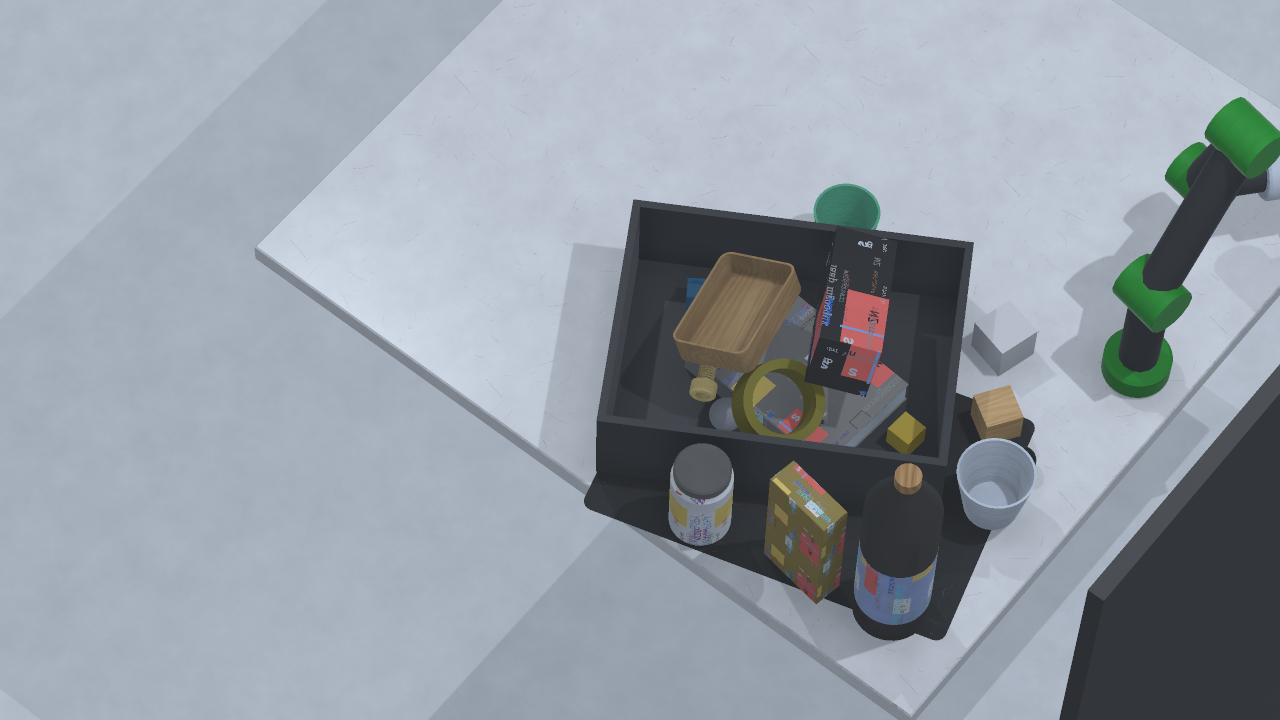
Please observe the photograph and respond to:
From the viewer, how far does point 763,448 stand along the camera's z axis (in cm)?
513.0

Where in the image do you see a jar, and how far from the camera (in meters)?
(701, 494), 5.080 meters

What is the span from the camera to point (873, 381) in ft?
17.24

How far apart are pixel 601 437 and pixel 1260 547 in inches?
29.73

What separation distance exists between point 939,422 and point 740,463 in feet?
0.85

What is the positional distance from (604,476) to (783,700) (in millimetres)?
952

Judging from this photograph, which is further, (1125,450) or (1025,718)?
(1025,718)

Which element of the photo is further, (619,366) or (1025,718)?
(1025,718)

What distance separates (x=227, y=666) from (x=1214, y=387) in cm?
143.5

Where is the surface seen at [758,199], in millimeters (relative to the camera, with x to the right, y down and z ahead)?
(142, -193, 5423)

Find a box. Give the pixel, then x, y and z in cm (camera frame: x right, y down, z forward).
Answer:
(851, 311), at (24.1, -5.5, 515.0)

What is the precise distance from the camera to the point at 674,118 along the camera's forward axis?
17.976 ft

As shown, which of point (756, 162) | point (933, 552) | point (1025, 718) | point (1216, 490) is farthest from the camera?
point (1025, 718)

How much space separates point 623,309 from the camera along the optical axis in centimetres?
520.9

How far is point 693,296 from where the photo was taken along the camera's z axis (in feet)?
17.45

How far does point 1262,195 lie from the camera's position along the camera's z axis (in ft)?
17.42

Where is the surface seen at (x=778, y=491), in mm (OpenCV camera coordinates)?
(154, 146, 5030)

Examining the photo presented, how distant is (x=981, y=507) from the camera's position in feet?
16.85

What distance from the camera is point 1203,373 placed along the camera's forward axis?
5311 millimetres
